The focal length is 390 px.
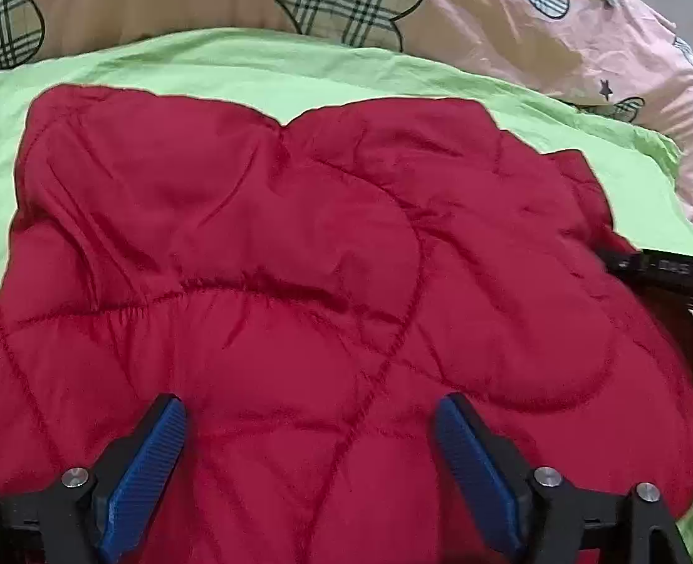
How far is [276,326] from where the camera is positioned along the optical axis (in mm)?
137

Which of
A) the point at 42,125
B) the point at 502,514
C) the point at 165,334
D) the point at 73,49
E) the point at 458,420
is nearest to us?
the point at 502,514

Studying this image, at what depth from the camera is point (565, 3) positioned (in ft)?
1.731

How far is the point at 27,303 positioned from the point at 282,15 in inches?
20.76

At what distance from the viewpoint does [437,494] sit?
0.345 feet

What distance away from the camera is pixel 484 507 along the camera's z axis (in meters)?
0.076

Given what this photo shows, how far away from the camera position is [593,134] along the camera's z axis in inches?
26.13

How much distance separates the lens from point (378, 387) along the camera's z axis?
127mm

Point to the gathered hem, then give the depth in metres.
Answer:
(205,291), 0.143 metres

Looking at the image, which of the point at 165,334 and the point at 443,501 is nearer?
the point at 443,501

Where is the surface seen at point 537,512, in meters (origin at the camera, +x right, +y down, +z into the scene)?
(0.042, 0.048, 0.064)

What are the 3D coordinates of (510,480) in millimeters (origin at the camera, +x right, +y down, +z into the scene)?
(38, 44, 73)

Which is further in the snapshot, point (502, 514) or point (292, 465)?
point (292, 465)

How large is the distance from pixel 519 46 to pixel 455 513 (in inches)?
29.23

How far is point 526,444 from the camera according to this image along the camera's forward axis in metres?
0.116

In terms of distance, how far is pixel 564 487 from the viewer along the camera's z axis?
2.64 inches

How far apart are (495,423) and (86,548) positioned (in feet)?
0.410

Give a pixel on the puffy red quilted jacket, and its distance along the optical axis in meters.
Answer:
[305, 294], 0.145 meters

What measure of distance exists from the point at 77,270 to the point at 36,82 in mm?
448
